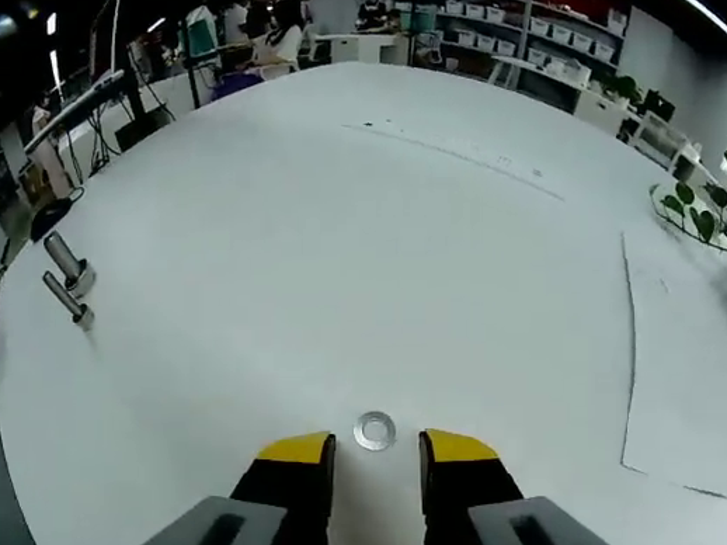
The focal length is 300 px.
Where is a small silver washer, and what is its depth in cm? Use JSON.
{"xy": [375, 430], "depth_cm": 13.2}
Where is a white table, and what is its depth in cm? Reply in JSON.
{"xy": [361, 249], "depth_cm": 20.4}
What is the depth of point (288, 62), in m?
1.628
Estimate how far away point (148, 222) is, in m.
0.240
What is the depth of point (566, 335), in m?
0.160
